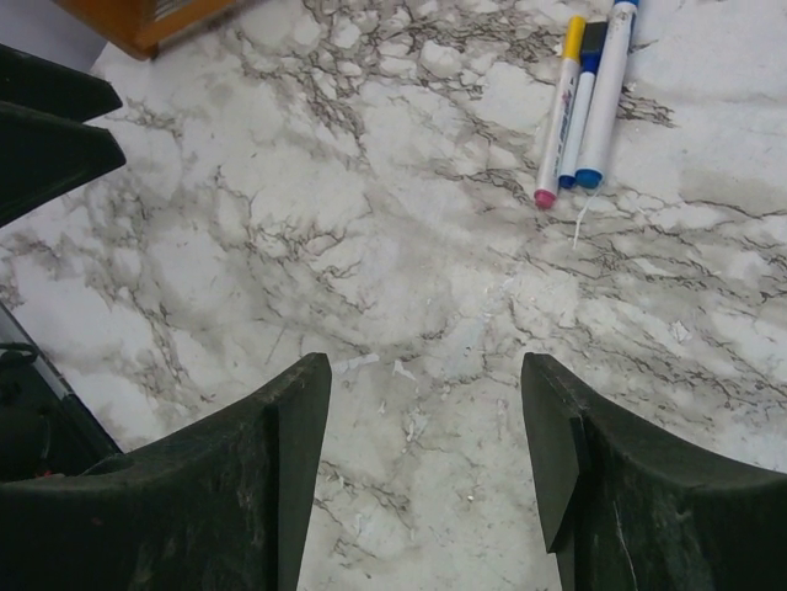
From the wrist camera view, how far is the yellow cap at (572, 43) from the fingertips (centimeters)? Around 26 centimeters
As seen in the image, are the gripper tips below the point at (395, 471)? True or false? False
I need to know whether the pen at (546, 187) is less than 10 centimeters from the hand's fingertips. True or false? False
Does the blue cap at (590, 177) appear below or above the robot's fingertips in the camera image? Above
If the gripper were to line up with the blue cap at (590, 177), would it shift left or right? Right
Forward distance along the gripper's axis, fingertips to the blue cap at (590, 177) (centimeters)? Around 16 centimeters
